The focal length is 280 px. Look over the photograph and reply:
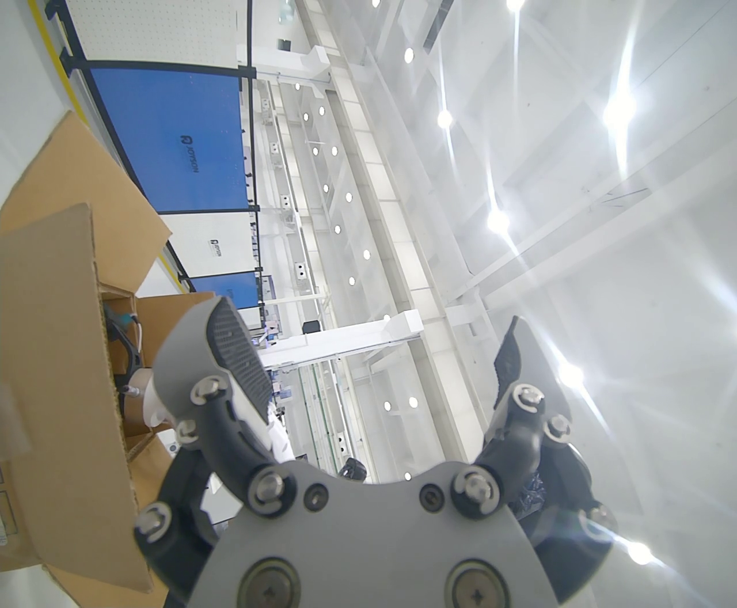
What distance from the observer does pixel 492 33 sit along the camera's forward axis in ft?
18.046

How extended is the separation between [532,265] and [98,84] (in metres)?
6.739

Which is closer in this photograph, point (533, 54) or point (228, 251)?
point (228, 251)

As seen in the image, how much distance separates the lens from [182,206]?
2659mm

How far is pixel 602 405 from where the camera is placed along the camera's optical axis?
487.8 centimetres

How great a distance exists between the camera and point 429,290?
865.2cm

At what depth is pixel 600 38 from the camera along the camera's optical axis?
3843 mm

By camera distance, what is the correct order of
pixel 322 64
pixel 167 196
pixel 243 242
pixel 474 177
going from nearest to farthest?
pixel 167 196 → pixel 243 242 → pixel 474 177 → pixel 322 64

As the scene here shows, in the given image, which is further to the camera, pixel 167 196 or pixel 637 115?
pixel 637 115

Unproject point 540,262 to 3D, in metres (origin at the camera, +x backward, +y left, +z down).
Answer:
(-5.702, -3.429, -0.856)

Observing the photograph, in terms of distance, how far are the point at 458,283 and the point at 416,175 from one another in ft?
11.744

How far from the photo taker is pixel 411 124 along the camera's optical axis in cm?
837.3

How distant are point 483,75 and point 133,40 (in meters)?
6.933

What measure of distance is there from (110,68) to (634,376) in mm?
7197

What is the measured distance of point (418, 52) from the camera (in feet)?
24.747

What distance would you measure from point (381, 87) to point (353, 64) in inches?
73.09

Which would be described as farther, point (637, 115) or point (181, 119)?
point (637, 115)

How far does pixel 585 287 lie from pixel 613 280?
0.475 m

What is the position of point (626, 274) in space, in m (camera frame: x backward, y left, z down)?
(-4.294, -4.081, -0.469)

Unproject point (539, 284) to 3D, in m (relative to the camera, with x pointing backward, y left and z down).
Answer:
(-5.698, -3.398, -0.396)

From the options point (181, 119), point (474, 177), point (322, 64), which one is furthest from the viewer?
point (322, 64)

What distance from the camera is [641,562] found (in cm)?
417.3

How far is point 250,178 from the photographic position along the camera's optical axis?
2.637 metres
